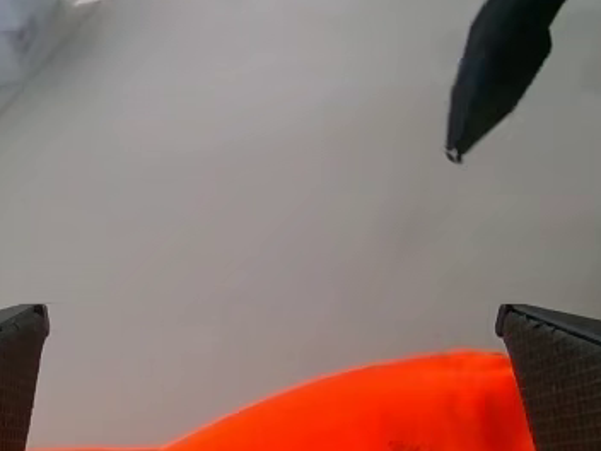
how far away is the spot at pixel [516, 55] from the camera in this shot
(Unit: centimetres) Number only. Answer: 19
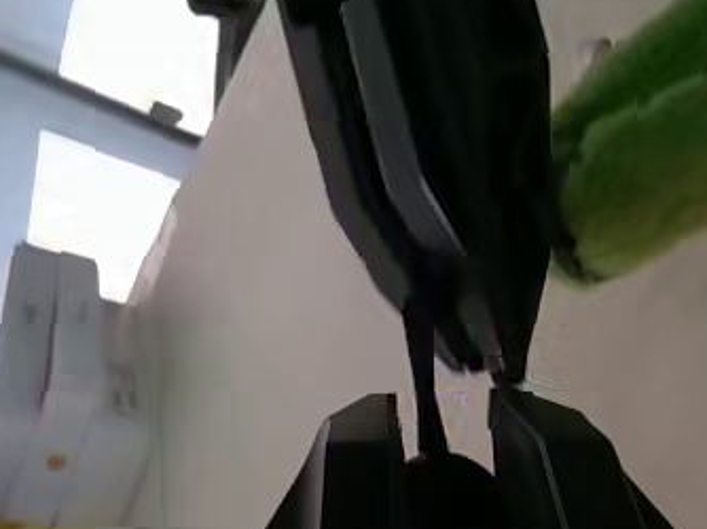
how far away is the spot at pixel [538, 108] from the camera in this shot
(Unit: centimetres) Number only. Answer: 11
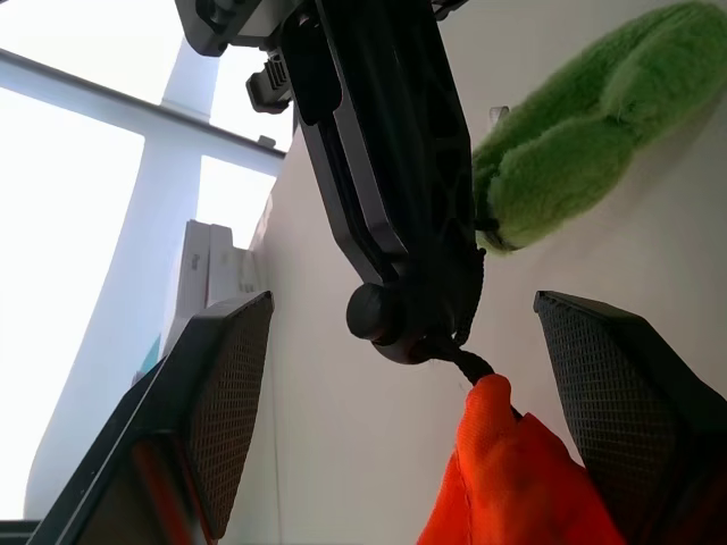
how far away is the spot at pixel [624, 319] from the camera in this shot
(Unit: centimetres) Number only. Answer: 8
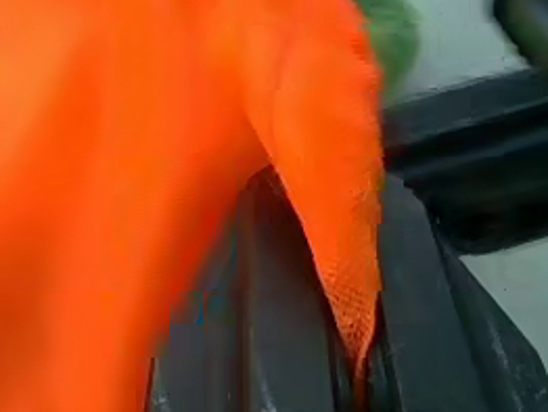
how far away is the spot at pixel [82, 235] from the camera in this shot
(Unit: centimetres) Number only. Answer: 11
